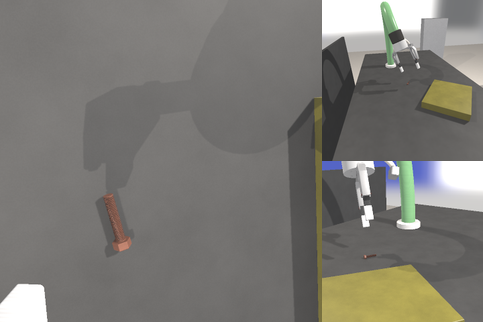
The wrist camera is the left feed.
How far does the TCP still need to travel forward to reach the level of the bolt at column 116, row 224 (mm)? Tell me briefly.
77mm more.

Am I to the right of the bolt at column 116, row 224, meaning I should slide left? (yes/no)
Yes

